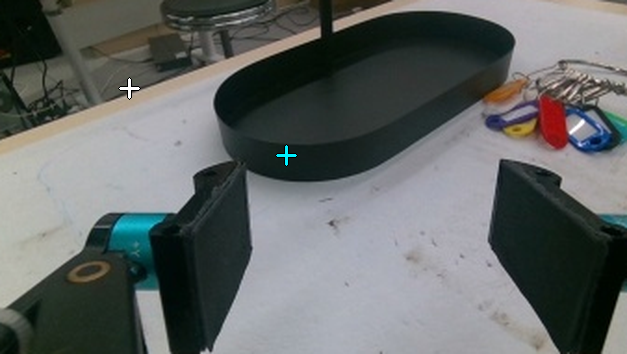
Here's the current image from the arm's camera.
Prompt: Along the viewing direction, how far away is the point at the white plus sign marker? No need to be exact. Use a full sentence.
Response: The picture puts the point at the white plus sign marker at a depth of 1.97 m.

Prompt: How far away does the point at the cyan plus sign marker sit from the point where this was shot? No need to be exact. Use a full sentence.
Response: The point at the cyan plus sign marker appears at a camera distance of 0.26 m.

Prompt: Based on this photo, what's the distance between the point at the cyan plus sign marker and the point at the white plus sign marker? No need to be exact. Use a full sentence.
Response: distance from the point at the cyan plus sign marker to the point at the white plus sign marker is roughly 1.96 m

